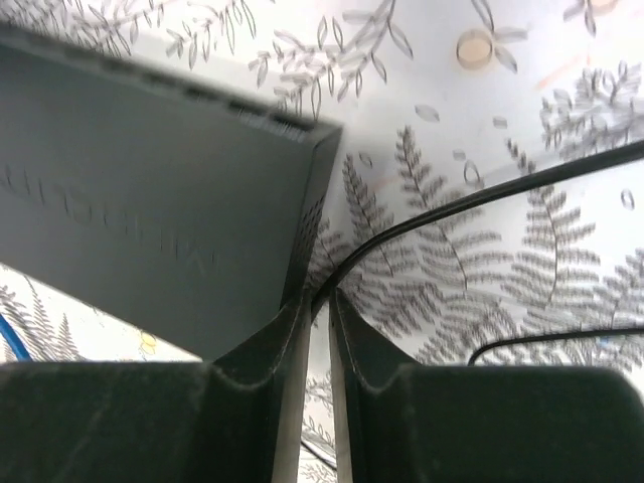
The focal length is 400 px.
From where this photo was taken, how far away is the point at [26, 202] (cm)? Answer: about 15 centimetres
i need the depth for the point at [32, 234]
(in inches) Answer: about 6 inches
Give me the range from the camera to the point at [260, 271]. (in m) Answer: about 0.13 metres
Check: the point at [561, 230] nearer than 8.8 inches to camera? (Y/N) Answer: Y
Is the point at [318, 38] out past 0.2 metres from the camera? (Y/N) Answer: N
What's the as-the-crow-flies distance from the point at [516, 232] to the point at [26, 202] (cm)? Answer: about 18 centimetres
